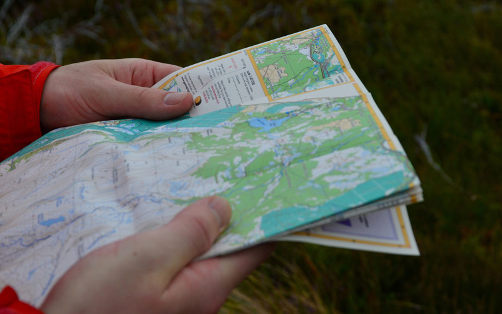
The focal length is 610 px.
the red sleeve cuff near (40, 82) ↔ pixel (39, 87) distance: 0.006m
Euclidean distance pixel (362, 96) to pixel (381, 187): 0.122m
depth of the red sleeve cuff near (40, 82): 0.686m
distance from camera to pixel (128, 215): 0.548m
